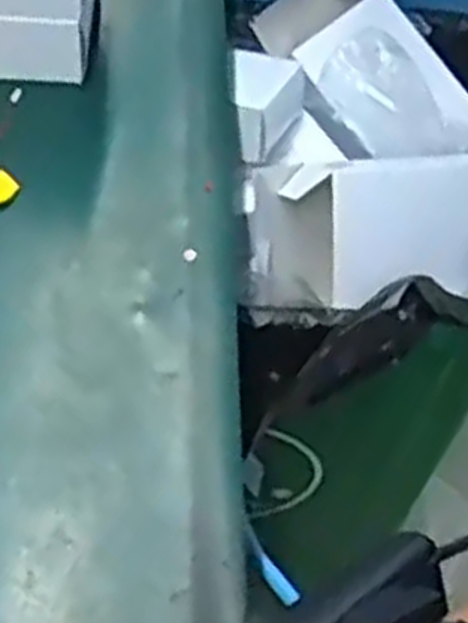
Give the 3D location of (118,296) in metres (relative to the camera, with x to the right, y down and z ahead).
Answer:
(-0.051, -0.007, 0.485)

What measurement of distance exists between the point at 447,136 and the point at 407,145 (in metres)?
0.029

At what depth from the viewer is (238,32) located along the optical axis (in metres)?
0.845

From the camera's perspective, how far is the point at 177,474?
434 millimetres

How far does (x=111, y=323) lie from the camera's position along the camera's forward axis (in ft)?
1.564

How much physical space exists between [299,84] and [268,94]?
27 mm

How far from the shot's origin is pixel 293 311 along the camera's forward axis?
0.680m

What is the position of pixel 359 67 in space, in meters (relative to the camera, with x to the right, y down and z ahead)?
(0.086, -0.168, 0.740)

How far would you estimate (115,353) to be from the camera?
468 mm

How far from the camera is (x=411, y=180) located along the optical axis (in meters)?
0.702

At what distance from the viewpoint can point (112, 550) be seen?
1.363 feet

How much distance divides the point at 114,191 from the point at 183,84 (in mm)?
77

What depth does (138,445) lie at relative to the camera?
443mm

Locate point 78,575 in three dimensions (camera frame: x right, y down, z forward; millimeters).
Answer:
(-58, 97, 407)

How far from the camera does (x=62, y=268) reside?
49.2cm
